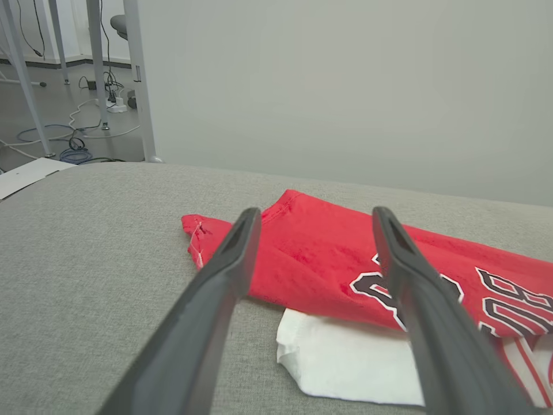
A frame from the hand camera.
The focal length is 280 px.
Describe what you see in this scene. A crumpled red cloth item with bold lettering lies on a grey surface, with a white piece of material partly under it. Two dark gripper fingers reach in from the bottom of the view. Behind the surface is a plain pale panel, and at the upper left there are metal legs and tangled cables on the floor.
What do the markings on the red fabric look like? Black lettering with white outlines
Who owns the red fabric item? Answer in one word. Unknown
which is deeper the point at (190, 37) or the point at (148, 370) Out of the point at (190, 37) and the point at (148, 370), the one further from the camera is the point at (190, 37).
Out of the point near (339, 357) and the point near (310, 259), which one is the farther away? Looking at the point near (339, 357) and the point near (310, 259), the one further back is the point near (310, 259).
